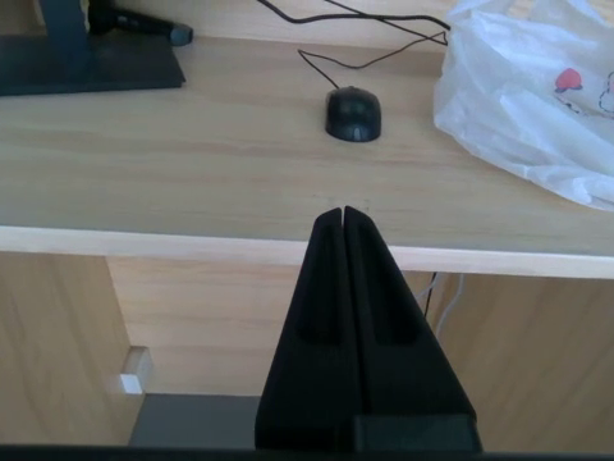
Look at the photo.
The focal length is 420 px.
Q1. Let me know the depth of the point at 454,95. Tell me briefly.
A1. 363 millimetres, roughly.

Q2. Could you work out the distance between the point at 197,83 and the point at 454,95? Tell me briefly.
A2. Estimated: 276 millimetres.

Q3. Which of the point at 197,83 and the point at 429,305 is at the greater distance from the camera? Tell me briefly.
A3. Probably the point at 429,305.

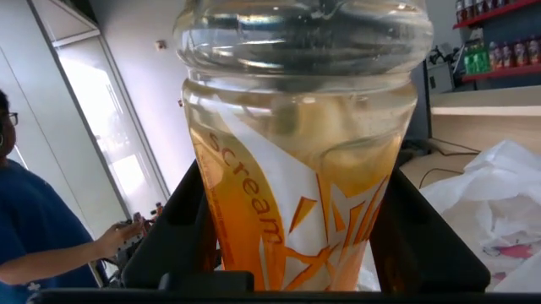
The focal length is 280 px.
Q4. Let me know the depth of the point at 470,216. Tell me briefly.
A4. 463 millimetres, roughly.

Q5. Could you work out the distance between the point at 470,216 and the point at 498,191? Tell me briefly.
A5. Estimated: 60 millimetres.

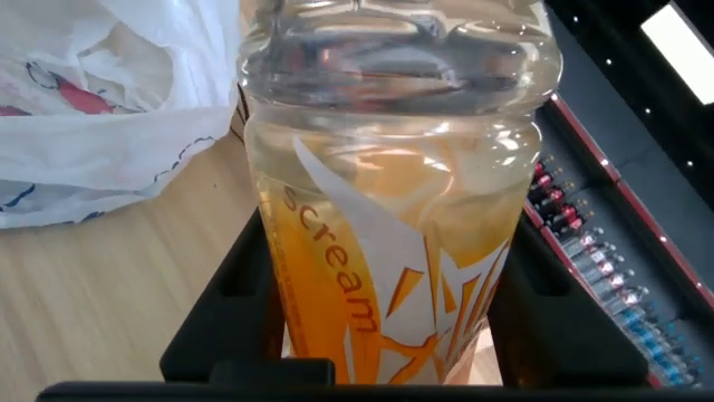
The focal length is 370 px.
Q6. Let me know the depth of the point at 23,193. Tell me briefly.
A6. 193 millimetres, roughly.

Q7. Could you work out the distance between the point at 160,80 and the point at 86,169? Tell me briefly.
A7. Estimated: 151 millimetres.

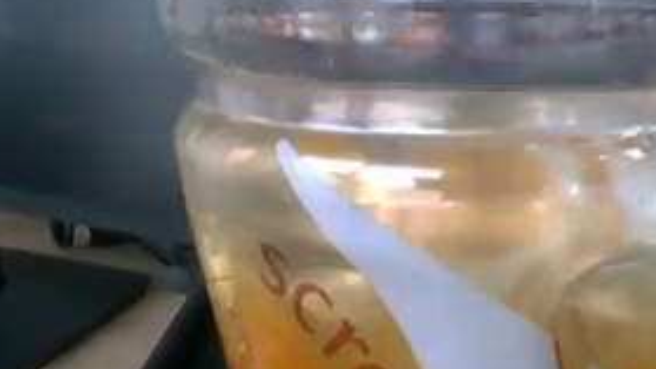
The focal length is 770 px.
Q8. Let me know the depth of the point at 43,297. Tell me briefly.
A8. 548 millimetres, roughly.

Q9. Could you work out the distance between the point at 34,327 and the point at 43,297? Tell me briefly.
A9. Estimated: 40 millimetres.

